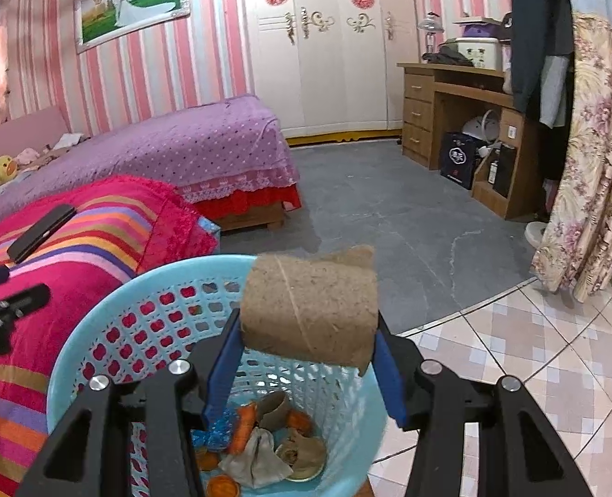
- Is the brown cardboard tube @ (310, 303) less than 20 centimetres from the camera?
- Yes
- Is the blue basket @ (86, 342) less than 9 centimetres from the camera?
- No
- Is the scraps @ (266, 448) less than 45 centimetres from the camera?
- Yes
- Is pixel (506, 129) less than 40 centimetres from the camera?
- No
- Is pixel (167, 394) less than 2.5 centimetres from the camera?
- No
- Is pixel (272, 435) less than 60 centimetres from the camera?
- Yes
